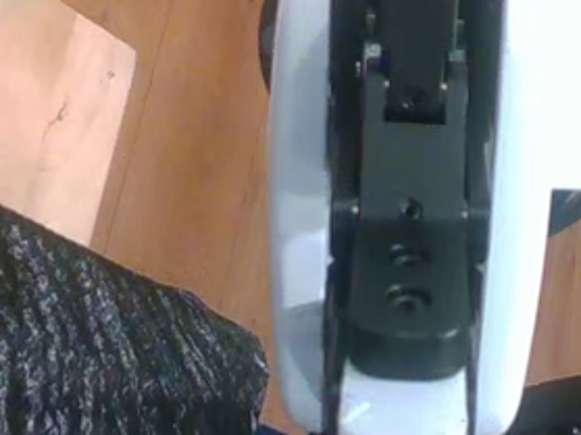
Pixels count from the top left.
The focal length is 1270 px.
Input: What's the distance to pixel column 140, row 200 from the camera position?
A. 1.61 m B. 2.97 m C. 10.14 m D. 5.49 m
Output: A
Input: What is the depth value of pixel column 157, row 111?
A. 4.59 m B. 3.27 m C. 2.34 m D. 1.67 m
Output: D
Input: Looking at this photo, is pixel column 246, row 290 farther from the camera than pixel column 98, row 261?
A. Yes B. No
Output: A
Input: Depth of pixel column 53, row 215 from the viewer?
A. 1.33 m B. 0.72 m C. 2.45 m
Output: B
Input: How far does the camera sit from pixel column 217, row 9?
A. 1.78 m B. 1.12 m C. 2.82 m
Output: A
